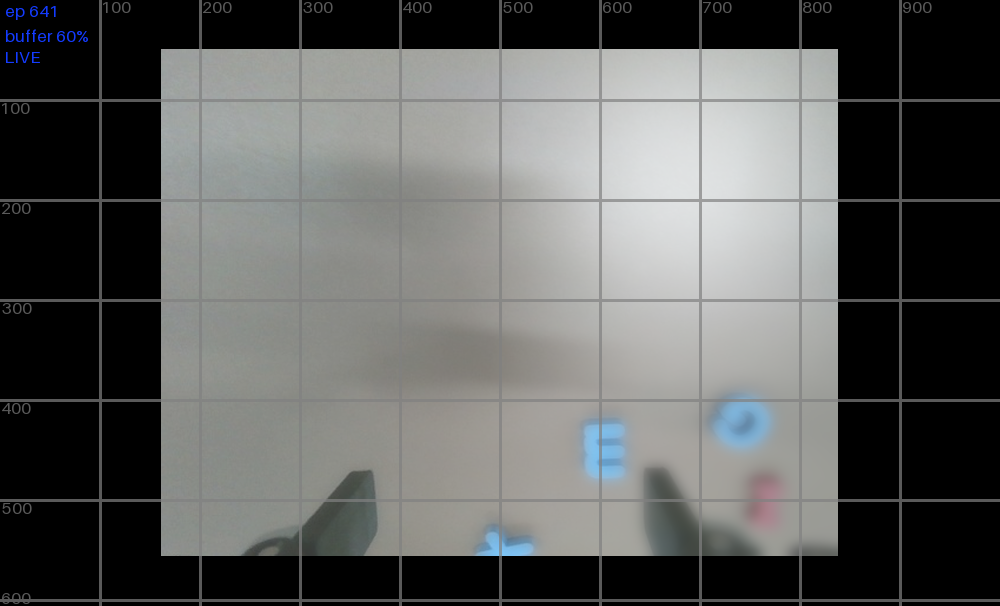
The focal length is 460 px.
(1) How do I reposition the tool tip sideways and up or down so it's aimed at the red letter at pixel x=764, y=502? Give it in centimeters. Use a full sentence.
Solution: The in-plane displacement between the gripper axis and the red letter at pixel x=764, y=502 amounts to 14.9 cm to the right and 7.2 cm down.
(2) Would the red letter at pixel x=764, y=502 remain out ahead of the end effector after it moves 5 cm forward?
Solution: yes
